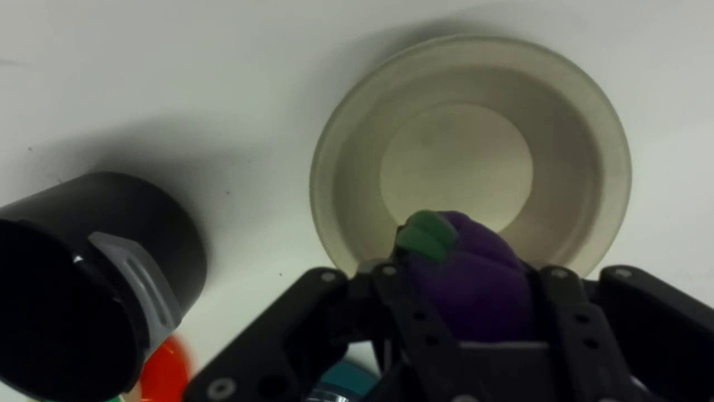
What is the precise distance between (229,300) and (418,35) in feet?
0.684

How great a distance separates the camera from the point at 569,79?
182 mm

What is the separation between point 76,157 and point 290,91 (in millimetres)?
143

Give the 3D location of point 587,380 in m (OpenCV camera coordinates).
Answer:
(0.042, 0.033, 0.075)

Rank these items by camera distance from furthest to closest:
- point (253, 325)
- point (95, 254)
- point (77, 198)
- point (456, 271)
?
point (77, 198) > point (95, 254) > point (456, 271) > point (253, 325)

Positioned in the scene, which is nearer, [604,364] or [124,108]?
[604,364]

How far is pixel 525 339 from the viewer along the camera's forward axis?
95 millimetres

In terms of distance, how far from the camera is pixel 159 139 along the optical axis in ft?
0.803

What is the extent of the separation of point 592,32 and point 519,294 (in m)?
0.163

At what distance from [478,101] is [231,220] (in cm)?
16.5

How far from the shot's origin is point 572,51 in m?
0.207

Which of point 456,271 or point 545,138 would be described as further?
point 545,138

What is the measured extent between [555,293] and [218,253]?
0.715ft

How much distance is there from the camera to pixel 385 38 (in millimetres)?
212

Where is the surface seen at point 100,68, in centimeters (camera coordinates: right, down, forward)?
(-14.6, -7.6, 23.2)

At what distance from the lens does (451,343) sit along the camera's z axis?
8.9 centimetres

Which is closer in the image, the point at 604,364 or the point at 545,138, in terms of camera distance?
the point at 604,364

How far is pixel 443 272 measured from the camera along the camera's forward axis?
0.128m

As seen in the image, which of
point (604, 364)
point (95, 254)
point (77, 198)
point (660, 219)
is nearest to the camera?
point (604, 364)

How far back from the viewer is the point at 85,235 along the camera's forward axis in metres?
0.186

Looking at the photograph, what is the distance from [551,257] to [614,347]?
13.5 centimetres

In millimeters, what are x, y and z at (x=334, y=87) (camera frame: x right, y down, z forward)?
(-13, -63, 224)

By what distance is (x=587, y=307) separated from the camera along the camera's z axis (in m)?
0.099
